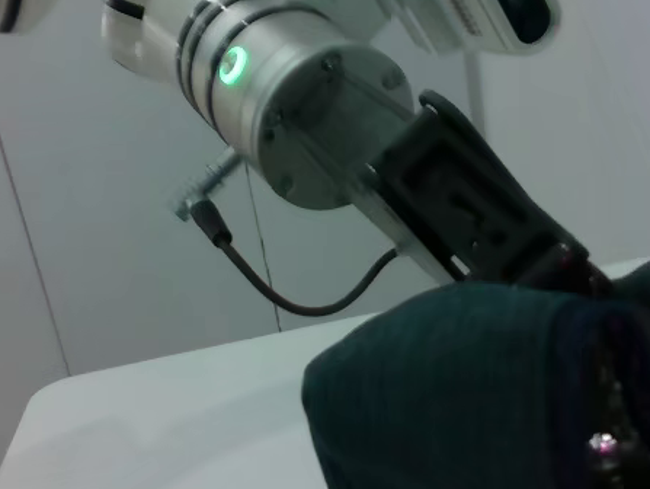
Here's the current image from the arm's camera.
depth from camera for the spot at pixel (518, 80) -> 111.9 cm.
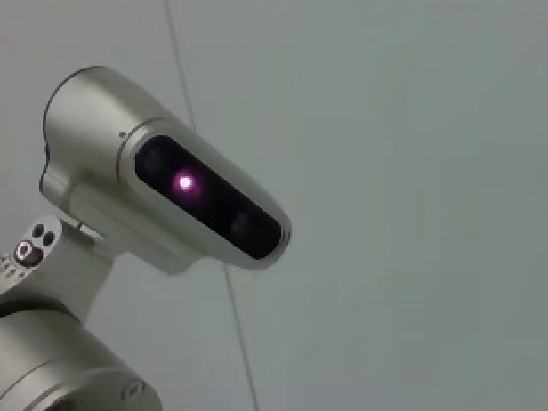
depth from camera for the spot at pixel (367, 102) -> 65.3 cm.
